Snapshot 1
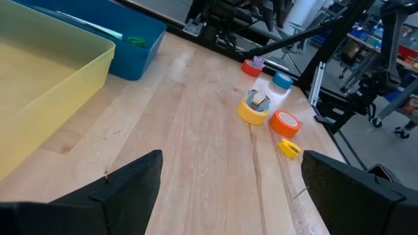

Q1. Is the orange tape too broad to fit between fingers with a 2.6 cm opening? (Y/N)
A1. Y.

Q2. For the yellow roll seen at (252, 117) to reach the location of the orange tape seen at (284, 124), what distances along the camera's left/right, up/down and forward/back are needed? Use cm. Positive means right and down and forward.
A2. 6.7, 1.4, 1.2

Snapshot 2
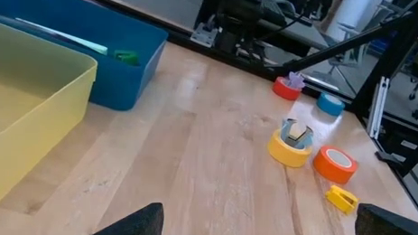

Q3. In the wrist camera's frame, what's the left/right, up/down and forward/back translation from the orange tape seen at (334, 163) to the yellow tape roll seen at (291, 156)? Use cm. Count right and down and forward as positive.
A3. -6.6, -1.0, -1.1

